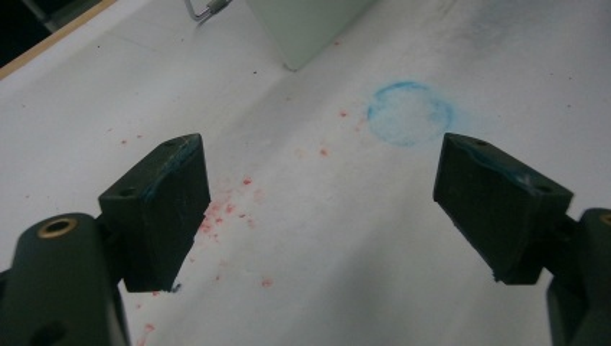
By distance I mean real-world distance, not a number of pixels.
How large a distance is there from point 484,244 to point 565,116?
0.11 m

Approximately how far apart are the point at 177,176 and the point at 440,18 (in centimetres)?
21.1

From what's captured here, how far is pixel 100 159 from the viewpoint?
21.3cm

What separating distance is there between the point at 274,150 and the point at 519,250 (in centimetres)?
13.1

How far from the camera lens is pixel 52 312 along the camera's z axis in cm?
5.1

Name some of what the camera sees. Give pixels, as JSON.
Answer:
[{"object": "ring", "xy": [409, 114]}]

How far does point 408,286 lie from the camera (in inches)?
4.86

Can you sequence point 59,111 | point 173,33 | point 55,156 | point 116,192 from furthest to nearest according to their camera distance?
point 173,33 → point 59,111 → point 55,156 → point 116,192

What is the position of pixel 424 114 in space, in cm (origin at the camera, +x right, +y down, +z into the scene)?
(6.6, -3.2, 17.0)

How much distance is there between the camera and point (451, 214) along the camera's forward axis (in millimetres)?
96

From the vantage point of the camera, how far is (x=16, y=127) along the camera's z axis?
0.26m

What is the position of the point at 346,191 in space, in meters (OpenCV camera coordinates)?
(0.021, 0.009, 0.155)

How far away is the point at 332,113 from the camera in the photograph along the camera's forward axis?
0.612ft

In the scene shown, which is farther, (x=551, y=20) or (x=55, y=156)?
(x=55, y=156)

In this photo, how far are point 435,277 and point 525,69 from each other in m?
0.13

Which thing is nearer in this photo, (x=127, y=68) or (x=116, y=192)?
(x=116, y=192)

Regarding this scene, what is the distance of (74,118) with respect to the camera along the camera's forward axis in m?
0.25

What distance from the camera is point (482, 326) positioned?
0.11m
